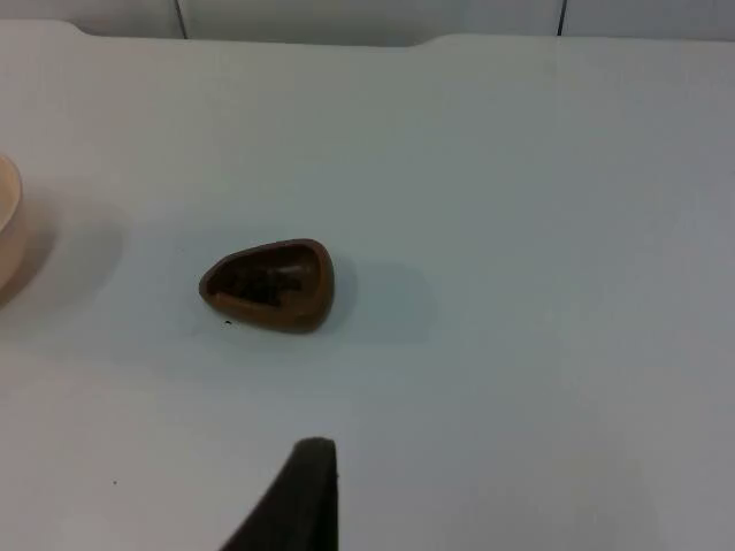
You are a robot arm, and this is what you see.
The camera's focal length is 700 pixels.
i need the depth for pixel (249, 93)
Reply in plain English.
Close to 68.0 cm.
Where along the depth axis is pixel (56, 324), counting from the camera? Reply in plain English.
Looks like 49.7 cm.
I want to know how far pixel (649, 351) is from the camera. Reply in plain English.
Around 45.9 cm.
